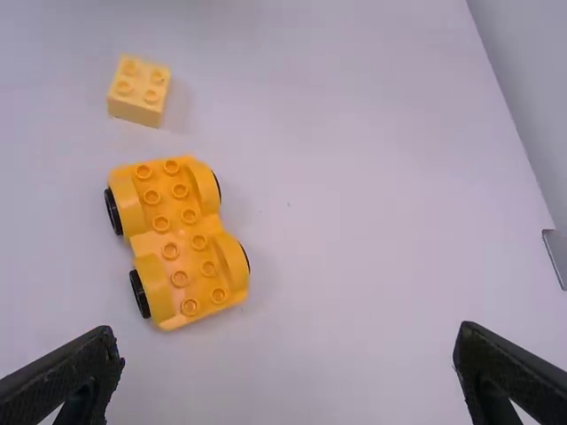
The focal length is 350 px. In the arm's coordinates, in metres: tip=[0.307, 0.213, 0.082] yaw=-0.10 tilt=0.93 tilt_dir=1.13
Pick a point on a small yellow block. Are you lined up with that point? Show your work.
Small yellow block: pixel (137, 91)
Where the gripper would land if lowered vertically: (202, 356)
Offset right in the image: about -0.057 m
Offset up in the image: about 0.152 m
Image right, in the arm's axes = (cos(yaw), sin(yaw)) = (cos(-0.10), sin(-0.10)) = (0.995, -0.100)
Image up, in the arm's axes = (-sin(yaw), cos(yaw)) = (0.100, 0.995)
Move = offset right * image right + offset up * image up = -0.057 * (0.995, -0.100) + 0.152 * (0.100, 0.995) = (-0.042, 0.157) m
New position = tip + move = (0.307, 0.213) + (-0.042, 0.157) = (0.265, 0.370) m
Distance to move = sqrt((-0.042)^2 + 0.157^2) = 0.163 m
Lined up (within 0.02 m)? 0.163 >= 0.02, so no
